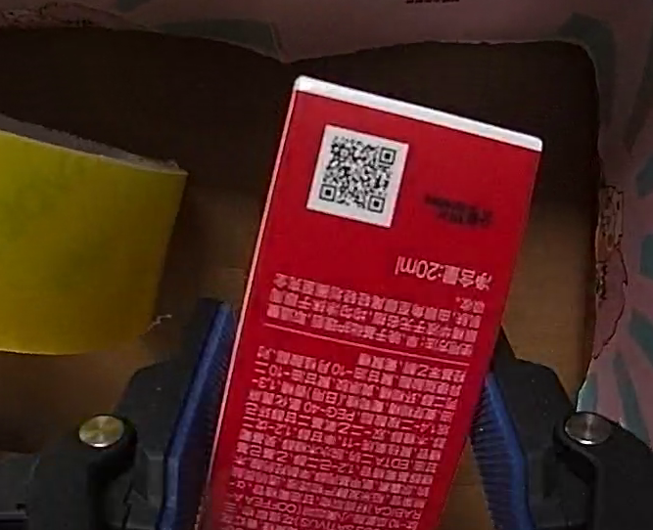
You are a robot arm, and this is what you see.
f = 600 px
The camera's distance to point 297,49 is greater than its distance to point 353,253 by 6.6 cm.
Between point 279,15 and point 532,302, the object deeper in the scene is point 532,302.
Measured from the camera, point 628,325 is 14.0 cm away.
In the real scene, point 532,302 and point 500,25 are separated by 7.8 cm, point to point.
